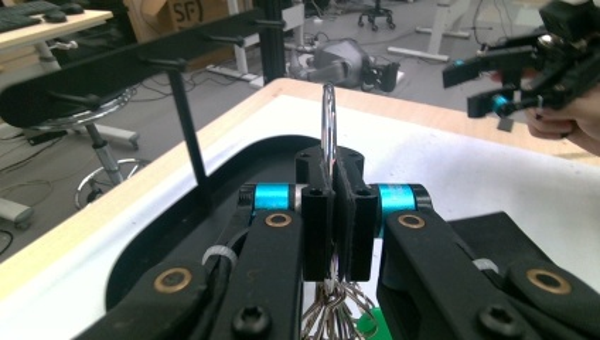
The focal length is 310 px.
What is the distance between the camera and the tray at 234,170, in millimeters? Approximately 391 mm.
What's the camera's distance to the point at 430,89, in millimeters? Approximately 2032 mm.
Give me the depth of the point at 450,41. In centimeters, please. Approximately 270.9 cm.
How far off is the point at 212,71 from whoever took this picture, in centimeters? Approximately 236.1 cm.
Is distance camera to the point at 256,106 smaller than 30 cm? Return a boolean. False
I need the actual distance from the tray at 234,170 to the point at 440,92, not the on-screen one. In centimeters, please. Approximately 196.3 cm.
